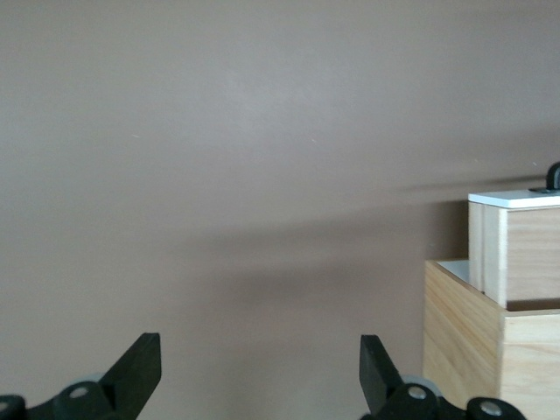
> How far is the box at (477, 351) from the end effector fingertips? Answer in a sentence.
Distance from the claw tips to the box at (477, 351) is estimated at 359 mm.
